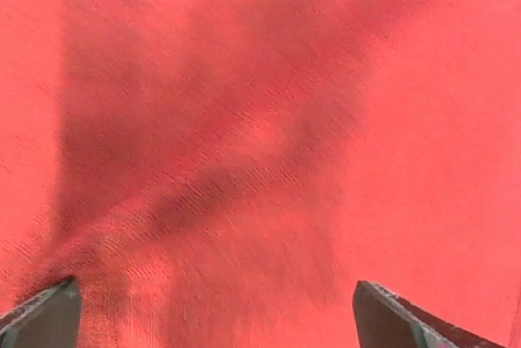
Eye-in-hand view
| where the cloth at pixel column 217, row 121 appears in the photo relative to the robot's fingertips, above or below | Above. |
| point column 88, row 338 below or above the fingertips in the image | Below. |
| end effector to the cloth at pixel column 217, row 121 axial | 4.6 cm. |
